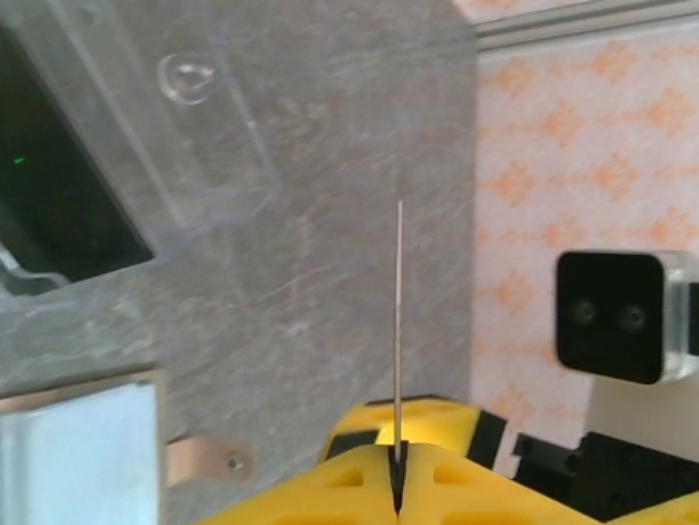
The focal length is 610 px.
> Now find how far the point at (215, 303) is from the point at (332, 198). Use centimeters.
14.3 cm
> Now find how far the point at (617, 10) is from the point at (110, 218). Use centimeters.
70.0 cm
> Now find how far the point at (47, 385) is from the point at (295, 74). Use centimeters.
25.5 cm
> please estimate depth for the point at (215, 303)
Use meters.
0.350 m
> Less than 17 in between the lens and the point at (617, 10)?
no
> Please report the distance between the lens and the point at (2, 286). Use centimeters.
22.2 cm
